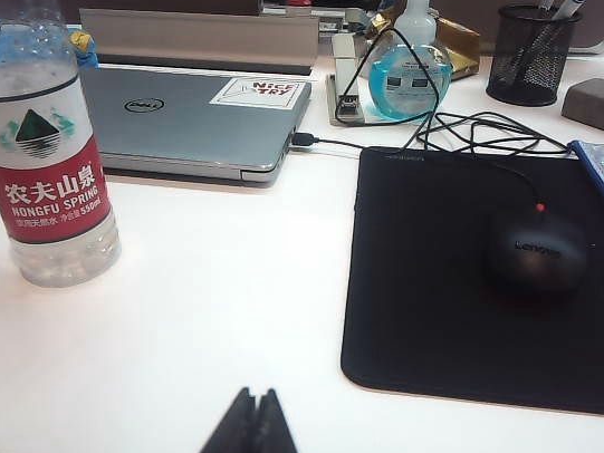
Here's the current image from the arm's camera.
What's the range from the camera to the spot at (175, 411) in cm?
25.1

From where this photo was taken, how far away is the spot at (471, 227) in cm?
37.7

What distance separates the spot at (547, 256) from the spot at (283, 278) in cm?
16.5

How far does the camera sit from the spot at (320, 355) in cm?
28.0

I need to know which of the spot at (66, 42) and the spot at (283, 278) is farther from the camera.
spot at (283, 278)

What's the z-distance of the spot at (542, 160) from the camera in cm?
46.7

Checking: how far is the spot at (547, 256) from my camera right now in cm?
30.9

